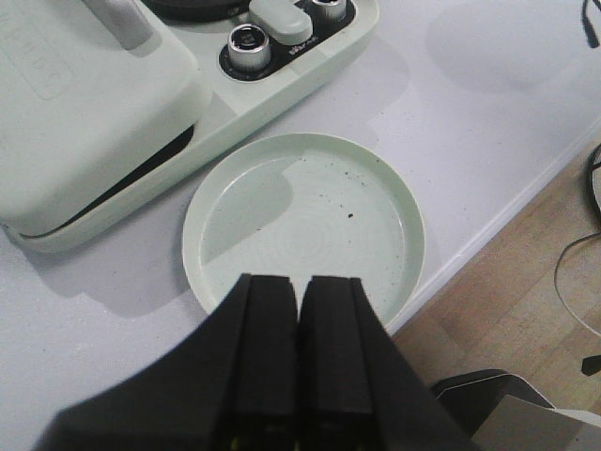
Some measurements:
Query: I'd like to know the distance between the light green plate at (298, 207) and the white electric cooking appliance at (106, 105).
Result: 0.16 m
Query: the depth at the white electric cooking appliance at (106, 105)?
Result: 0.29 m
